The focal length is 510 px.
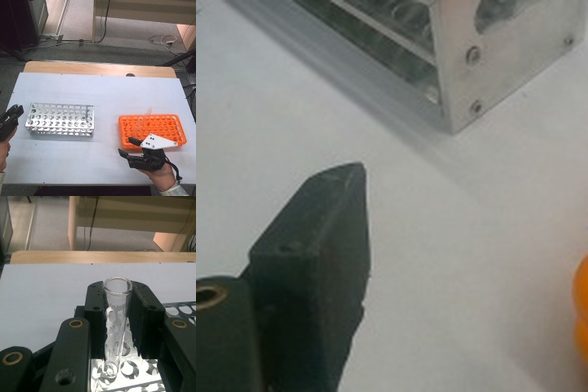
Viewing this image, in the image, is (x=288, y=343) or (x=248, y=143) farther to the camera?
(x=248, y=143)

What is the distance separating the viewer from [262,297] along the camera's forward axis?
0.250ft

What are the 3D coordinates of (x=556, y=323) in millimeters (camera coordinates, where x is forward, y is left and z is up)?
(181, -61, -47)

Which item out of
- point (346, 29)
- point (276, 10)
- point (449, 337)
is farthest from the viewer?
point (276, 10)

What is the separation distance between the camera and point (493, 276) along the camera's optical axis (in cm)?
19.8

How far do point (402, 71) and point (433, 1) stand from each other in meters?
0.062

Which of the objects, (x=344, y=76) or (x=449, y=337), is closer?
(x=449, y=337)

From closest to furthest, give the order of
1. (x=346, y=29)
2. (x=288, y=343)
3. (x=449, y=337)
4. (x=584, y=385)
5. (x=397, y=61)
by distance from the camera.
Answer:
(x=288, y=343) → (x=584, y=385) → (x=449, y=337) → (x=397, y=61) → (x=346, y=29)

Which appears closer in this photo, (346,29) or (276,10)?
(346,29)

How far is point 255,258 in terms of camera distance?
0.246ft

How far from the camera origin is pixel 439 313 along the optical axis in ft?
0.633

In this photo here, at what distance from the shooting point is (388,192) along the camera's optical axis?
0.768ft

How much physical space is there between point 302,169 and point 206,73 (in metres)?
0.108

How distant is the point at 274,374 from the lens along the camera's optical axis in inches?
3.08

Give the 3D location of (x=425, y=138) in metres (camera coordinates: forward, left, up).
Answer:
(0.250, -0.017, 0.028)

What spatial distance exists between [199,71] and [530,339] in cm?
24.9

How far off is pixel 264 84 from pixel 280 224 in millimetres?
233

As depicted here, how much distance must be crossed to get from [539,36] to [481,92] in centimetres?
4.3

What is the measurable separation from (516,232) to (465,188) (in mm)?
33

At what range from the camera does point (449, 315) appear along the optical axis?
19.2 centimetres

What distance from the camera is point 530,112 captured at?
0.247 meters

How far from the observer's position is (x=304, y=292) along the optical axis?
2.92 inches

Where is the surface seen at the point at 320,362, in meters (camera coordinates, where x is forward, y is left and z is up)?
(0.077, 0.010, -0.025)
